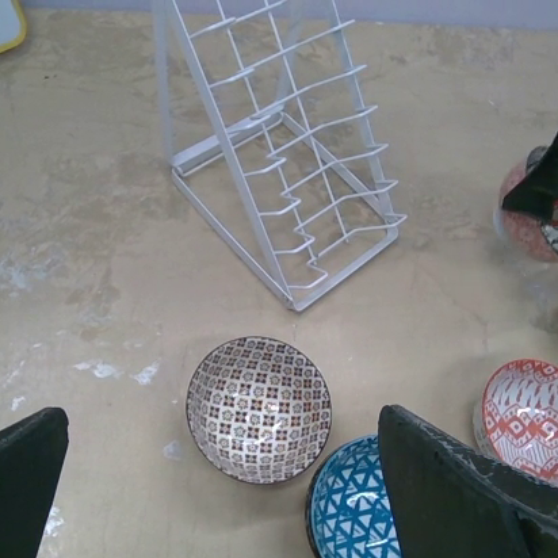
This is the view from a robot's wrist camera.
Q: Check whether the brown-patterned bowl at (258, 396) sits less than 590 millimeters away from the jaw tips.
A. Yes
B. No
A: A
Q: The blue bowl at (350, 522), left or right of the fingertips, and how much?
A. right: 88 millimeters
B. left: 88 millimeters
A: A
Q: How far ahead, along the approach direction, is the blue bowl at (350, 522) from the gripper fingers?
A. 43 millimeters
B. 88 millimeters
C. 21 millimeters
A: B
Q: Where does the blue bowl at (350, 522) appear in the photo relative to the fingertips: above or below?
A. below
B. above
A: A
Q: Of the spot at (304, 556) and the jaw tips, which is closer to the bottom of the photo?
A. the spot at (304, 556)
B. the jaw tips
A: A
